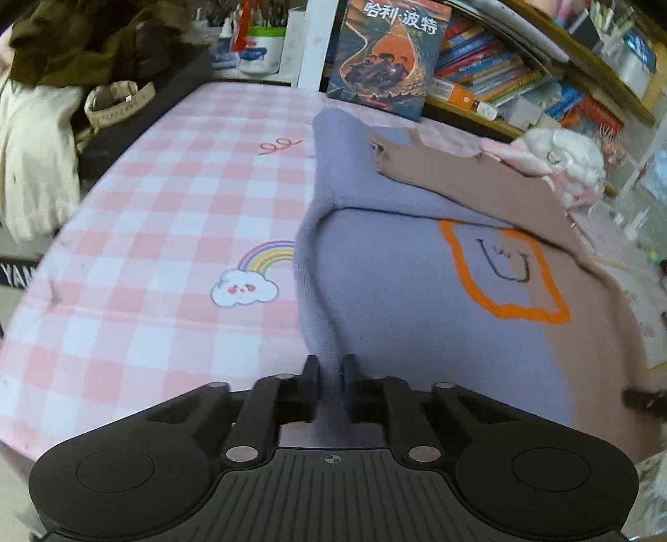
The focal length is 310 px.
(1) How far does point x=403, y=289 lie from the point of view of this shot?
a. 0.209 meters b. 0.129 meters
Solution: a
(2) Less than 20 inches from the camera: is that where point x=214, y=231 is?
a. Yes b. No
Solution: a
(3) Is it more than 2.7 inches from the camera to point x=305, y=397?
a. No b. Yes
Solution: b
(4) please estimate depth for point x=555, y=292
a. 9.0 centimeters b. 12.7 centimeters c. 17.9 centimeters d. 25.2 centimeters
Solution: d
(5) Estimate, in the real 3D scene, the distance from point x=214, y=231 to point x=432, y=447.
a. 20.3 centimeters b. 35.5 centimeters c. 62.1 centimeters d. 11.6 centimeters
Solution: a
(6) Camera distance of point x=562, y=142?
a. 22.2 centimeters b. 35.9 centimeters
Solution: b
